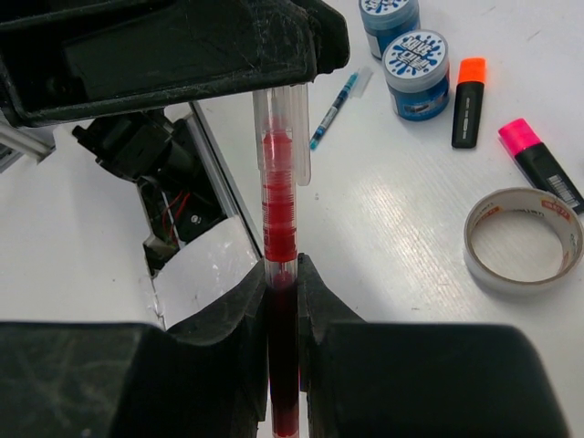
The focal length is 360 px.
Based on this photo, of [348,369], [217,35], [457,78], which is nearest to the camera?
[348,369]

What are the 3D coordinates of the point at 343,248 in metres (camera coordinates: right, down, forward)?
(0.047, 0.035, 0.385)

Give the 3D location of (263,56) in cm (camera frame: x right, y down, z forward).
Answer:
(-0.8, -3.6, 8.1)

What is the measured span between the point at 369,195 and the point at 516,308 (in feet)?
0.57

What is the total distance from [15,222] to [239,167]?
46.3cm

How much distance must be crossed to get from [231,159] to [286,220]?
1.348 feet

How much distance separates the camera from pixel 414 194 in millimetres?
376

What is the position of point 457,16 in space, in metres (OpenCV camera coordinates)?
(0.193, -0.244, 0.434)

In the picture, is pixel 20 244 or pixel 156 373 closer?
pixel 156 373

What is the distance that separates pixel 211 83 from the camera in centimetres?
8.7

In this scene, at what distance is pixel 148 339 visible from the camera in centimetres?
3.8

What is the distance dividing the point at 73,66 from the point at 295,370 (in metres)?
0.11

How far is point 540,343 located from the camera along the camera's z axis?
291mm

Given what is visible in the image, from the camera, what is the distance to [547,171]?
1.054 feet

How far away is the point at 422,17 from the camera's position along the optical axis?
17.84 inches

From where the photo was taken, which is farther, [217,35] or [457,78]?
[457,78]

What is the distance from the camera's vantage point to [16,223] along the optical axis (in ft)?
2.07

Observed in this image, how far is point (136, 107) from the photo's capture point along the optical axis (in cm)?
9.2

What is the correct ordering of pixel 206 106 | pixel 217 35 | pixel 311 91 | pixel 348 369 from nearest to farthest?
pixel 348 369 → pixel 217 35 → pixel 311 91 → pixel 206 106

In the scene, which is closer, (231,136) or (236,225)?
(236,225)

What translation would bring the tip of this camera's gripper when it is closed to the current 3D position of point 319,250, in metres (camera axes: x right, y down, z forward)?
(0.028, 0.018, 0.245)

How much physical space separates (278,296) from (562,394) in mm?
292

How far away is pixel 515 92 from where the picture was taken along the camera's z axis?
374 mm

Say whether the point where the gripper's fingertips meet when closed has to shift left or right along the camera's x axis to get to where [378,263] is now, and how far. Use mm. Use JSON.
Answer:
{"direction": "right", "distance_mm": 86}

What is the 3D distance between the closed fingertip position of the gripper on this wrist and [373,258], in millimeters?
236

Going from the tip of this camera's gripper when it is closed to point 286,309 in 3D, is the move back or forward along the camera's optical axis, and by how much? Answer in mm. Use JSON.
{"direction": "back", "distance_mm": 41}

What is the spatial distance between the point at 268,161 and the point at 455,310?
29.1 cm
